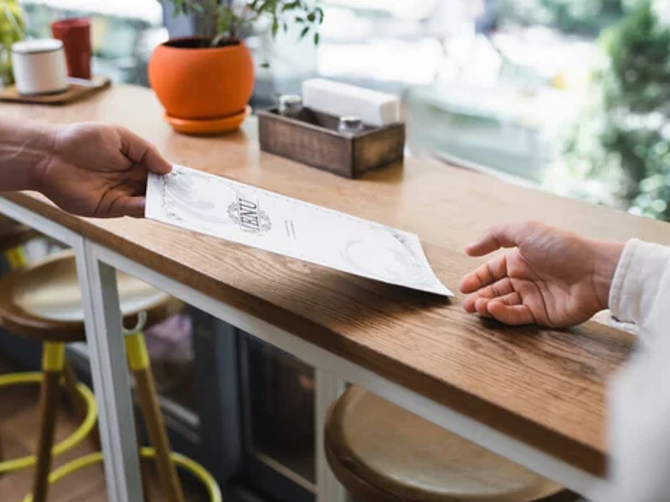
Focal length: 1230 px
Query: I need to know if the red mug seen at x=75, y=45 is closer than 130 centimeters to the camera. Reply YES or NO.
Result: NO
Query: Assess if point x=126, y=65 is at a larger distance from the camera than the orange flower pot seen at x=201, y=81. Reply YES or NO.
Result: YES
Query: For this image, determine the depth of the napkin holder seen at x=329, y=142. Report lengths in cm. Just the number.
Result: 189.5
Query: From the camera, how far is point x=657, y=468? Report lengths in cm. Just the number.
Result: 101.6
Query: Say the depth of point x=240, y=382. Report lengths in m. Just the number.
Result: 2.549
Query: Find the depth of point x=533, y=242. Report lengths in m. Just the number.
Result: 1.491
